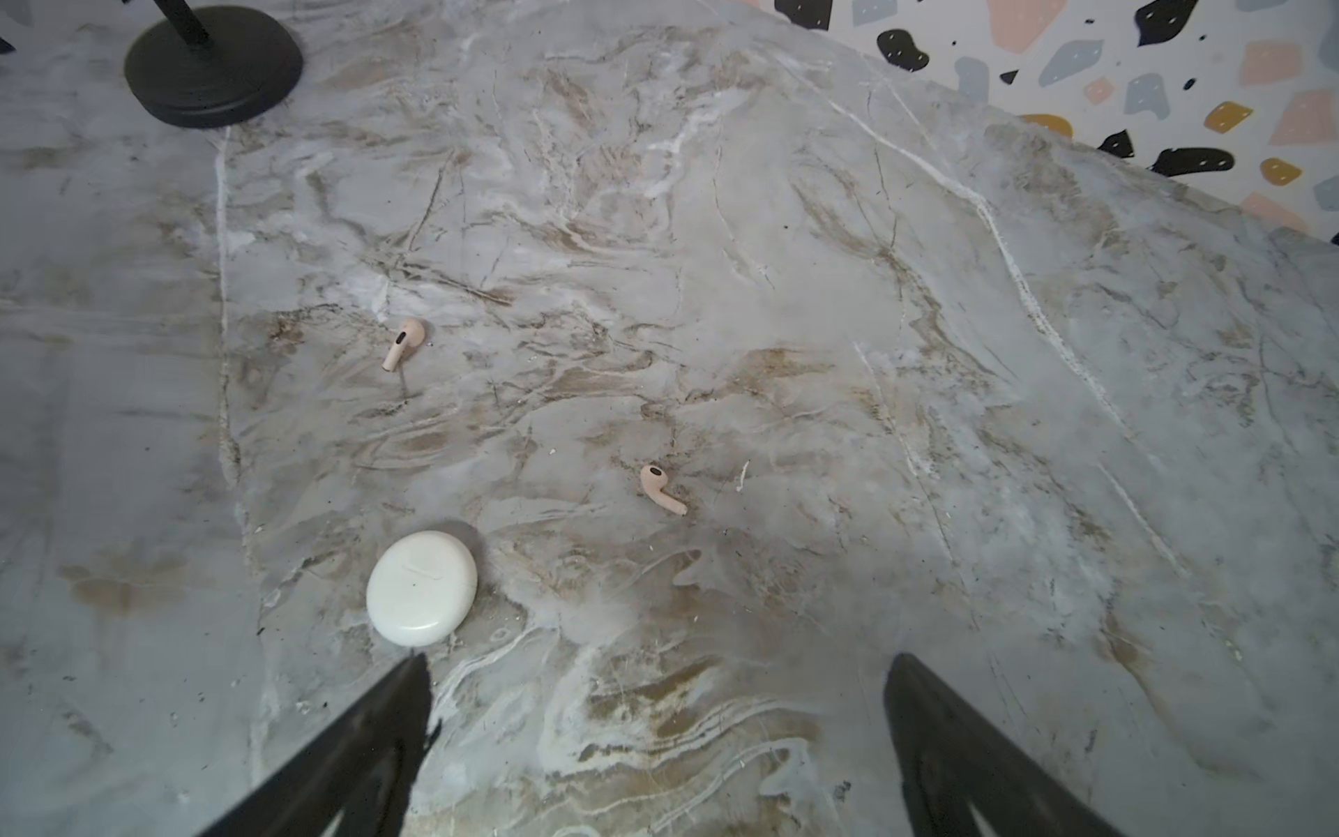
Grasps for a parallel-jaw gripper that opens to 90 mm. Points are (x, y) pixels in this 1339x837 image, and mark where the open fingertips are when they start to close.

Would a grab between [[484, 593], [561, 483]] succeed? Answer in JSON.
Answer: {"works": false, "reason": "finger_hits_object"}

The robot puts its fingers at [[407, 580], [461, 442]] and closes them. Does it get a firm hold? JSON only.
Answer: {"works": false, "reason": "finger_hits_object"}

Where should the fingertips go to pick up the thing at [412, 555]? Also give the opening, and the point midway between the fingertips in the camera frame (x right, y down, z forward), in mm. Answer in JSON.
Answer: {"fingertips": [[404, 672], [454, 514]], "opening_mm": 71, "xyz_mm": [-115, 83, 236]}

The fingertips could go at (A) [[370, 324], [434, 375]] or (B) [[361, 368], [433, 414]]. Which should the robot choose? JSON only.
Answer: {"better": "A", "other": "slips"}

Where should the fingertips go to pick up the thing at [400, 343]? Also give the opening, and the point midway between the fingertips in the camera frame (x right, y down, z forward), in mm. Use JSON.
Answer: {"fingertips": [[382, 340], [430, 359]], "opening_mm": 33, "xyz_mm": [-154, -36, 286]}

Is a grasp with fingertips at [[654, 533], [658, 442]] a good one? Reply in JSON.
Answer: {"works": false, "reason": "slips"}

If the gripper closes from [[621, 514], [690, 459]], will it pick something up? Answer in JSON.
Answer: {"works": true}

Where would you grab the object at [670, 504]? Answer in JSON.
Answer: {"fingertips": [[621, 511], [690, 463]]}

